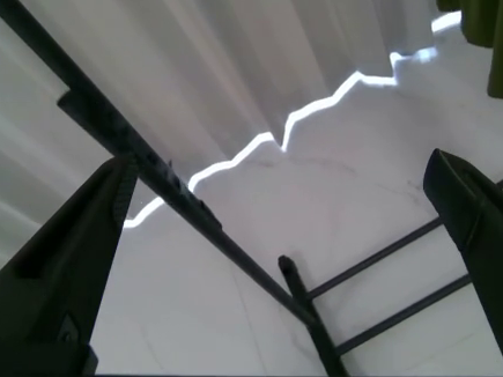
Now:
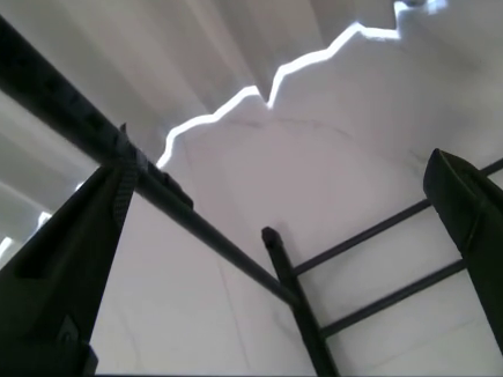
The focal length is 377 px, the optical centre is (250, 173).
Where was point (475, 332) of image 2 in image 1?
[479, 344]
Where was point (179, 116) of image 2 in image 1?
[200, 163]
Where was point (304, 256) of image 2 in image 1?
[317, 281]
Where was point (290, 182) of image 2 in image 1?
[303, 215]
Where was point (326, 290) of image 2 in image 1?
[339, 312]
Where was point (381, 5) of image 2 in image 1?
[377, 55]
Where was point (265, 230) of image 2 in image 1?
[281, 258]
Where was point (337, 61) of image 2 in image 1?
[342, 107]
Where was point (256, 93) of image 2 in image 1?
[270, 138]
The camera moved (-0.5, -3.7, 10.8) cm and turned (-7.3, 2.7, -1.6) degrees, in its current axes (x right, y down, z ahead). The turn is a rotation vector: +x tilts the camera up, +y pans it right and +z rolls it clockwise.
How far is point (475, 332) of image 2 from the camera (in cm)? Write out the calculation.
Match in image 1: (479, 344)
Lens distortion: small
With the camera's turn undone = (479, 344) rotated by (7.3, -2.7, 1.6) degrees = (441, 291)
Parallax in y = 291 - 332 = -41 px
Pixels from centre = 291 - 173 = 118 px
Depth = (focal length * move down - pixels from centre * move ahead) / parallax = (377 * (-3.7) - 118 * 10.8) / (-41) = (-1394.9 - 1274.4) / (-41) = -2669.3 / (-41) = 65.1 cm
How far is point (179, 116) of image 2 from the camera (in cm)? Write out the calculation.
Match in image 1: (200, 163)
Lens distortion: small
With the camera's turn undone = (200, 163) rotated by (7.3, -2.7, 1.6) degrees = (182, 113)
Parallax in x = 182 - 179 = 3 px, too small to triangulate
Estimated depth ~ 122.5 cm
